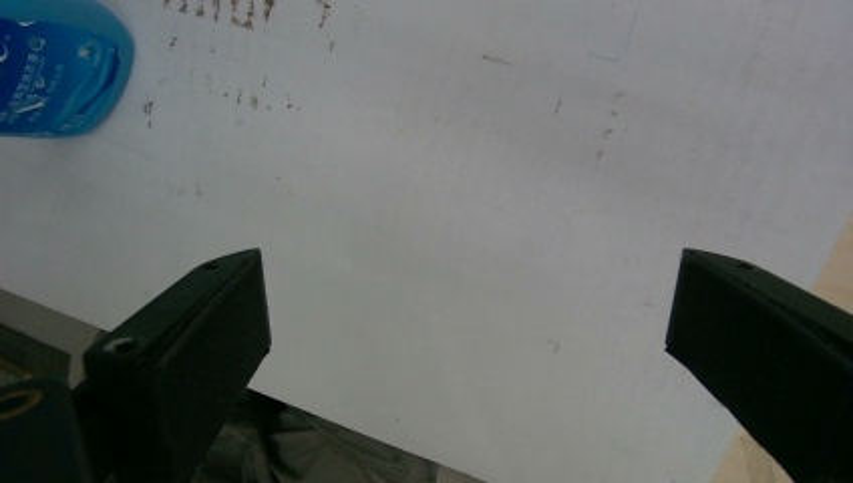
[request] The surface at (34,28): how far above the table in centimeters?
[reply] 5.8
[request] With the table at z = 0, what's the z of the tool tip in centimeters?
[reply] 13.1
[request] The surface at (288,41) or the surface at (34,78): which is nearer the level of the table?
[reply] surface at (288,41)
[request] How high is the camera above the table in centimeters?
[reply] 23.9
